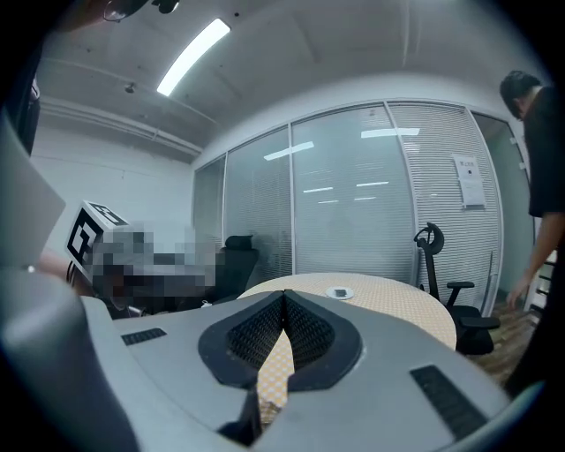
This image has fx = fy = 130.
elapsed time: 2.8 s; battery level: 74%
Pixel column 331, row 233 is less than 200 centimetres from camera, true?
Yes

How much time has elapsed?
2.8 s

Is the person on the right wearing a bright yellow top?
No, the person's top is dark.

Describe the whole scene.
A gripper with dark jaws is in the foreground, facing a round, light-coloured table in an office-like room. Behind the table are glass partitions, some with blinds, and dark office chairs. A person in dark clothing stands at the right, and part of the left side is pixelated.

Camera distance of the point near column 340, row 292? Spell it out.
Sixty-three centimetres

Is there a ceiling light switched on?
Yes, it is lit.

